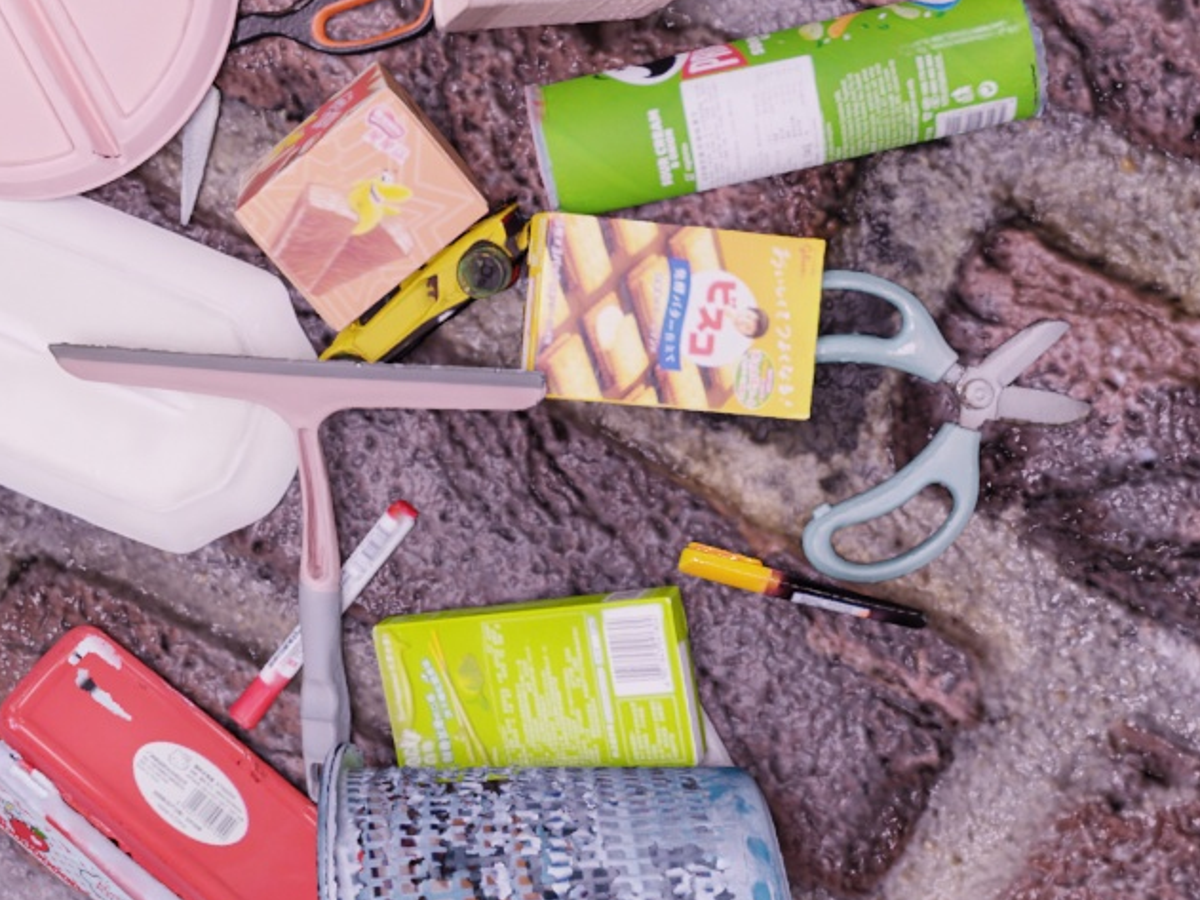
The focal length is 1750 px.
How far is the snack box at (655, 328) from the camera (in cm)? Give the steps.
Opposite edges: (526, 303), (819, 328)
Physical size across the line of sight ≈ 14.0 cm
Size in pixels = √((819 − 526)² + (328 − 303)²) = 294 px
Distance = focal length × physical size ÷ size in pixels = 1750 × 14.0 ÷ 294 = 83.3 cm
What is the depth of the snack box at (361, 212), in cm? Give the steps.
Opposite edges: (276, 267), (437, 132)
Physical size across the line of sight ≈ 10.2 cm
Size in pixels = √((437 − 276)² + (267 − 132)²) = 210 px
Distance = focal length × physical size ÷ size in pixels = 1750 × 10.2 ÷ 210 = 85.0 cm
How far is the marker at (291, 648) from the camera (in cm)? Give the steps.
Opposite edges: (411, 504), (236, 725)
Physical size across the line of sight ≈ 14.6 cm
Size in pixels = √((411 − 236)² + (725 − 504)²) = 282 px
Distance = focal length × physical size ÷ size in pixels = 1750 × 14.6 ÷ 282 = 90.6 cm
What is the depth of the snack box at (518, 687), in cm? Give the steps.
Opposite edges: (385, 702), (694, 670)
Physical size across the line of sight ≈ 15.4 cm
Size in pixels = √((694 − 385)² + (702 − 670)²) = 311 px
Distance = focal length × physical size ÷ size in pixels = 1750 × 15.4 ÷ 311 = 86.7 cm
